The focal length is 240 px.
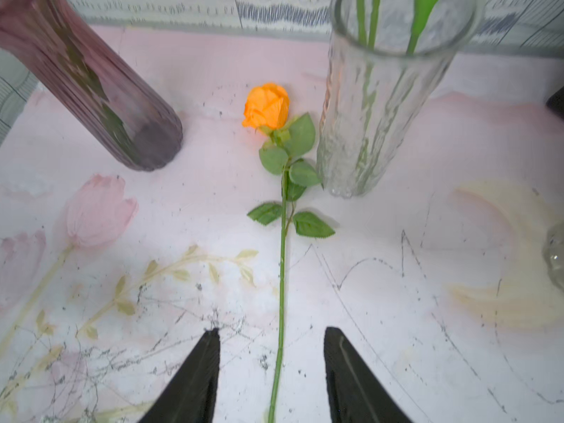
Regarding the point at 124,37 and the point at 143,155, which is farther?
the point at 124,37

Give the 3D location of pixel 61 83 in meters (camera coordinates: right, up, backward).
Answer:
(-0.204, 0.111, -0.205)

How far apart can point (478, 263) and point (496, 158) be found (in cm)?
12.8

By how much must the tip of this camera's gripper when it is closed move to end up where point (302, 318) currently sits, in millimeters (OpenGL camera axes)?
(27, -64, -177)

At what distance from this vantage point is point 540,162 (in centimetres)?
30.0

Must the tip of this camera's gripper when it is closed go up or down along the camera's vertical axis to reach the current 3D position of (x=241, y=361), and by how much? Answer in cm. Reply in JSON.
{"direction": "down", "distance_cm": 10.7}

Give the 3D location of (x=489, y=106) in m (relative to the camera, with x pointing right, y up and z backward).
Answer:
(0.273, 0.130, -0.326)

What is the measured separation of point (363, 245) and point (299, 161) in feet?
0.42

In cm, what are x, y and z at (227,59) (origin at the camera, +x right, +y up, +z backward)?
(-9.3, 24.1, -39.2)

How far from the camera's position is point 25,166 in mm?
367

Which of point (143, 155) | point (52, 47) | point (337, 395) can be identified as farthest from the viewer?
point (143, 155)

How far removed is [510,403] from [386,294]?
0.13m

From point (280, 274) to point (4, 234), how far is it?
42.4cm

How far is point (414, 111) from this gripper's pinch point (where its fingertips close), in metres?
0.16

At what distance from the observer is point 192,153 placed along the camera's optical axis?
346mm

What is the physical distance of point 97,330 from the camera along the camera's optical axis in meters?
0.29

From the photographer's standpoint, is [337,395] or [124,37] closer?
[337,395]

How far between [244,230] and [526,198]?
0.33 m

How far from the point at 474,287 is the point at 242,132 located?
33.4cm

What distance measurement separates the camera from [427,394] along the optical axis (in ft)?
0.80

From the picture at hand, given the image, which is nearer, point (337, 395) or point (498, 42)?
point (337, 395)

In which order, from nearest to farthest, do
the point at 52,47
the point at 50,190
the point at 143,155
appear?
1. the point at 52,47
2. the point at 143,155
3. the point at 50,190

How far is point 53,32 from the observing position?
176 millimetres

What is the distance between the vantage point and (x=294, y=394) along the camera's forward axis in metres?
0.25

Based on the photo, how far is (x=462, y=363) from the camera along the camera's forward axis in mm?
250

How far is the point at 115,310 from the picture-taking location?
292mm

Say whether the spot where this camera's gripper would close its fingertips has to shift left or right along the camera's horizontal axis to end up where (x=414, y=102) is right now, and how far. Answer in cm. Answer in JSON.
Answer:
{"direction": "right", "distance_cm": 8.8}
